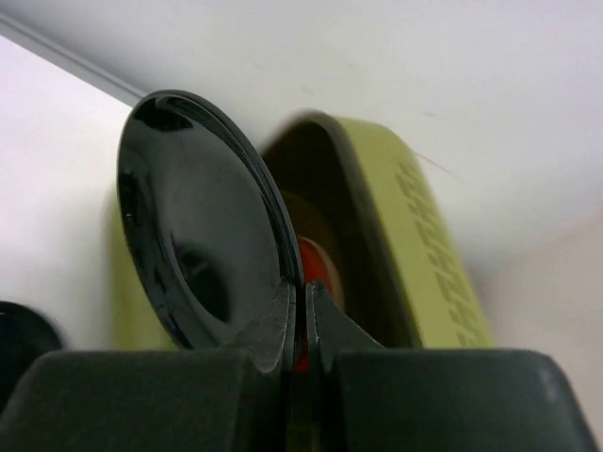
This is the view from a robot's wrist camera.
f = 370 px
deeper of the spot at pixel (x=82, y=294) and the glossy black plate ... The spot at pixel (x=82, y=294)
